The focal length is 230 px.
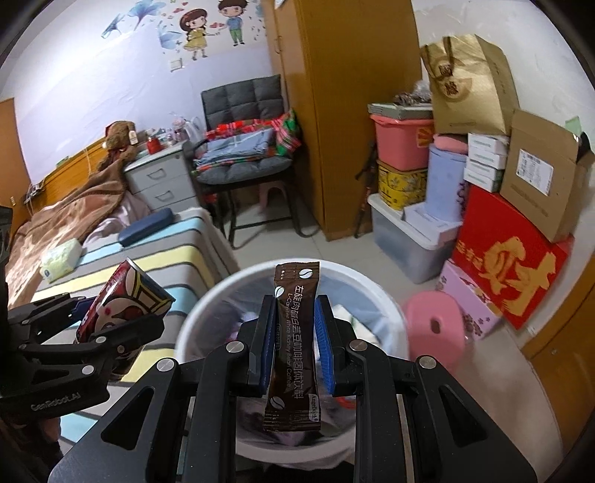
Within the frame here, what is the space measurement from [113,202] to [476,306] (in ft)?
5.32

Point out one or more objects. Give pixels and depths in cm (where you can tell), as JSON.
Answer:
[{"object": "brown coffee sachet", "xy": [293, 342], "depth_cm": 9.9}, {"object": "white bin", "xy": [208, 308], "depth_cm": 25.3}, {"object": "bin stand stacked boxes", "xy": [509, 256]}]

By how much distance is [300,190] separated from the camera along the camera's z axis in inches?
49.41

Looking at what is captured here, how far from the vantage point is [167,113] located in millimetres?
1194

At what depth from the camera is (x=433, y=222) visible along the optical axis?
2.219ft

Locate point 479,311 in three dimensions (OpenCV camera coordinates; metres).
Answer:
(0.613, 0.216, 0.539)

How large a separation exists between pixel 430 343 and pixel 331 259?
0.61 meters

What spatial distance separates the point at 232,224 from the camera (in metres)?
1.34

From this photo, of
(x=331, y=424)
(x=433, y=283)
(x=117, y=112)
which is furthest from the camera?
(x=117, y=112)

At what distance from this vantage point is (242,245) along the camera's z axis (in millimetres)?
1232

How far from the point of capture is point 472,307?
22.47 inches

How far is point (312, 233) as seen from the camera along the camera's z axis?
1197 millimetres

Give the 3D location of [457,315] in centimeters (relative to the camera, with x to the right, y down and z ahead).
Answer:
(47.1, 19.8, 50.5)

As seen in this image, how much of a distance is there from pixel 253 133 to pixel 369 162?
22.08 inches

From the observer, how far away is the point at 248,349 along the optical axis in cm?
7.5

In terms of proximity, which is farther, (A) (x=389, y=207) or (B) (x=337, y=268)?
(A) (x=389, y=207)

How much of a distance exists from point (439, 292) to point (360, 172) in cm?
59.1

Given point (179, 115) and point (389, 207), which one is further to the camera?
point (179, 115)
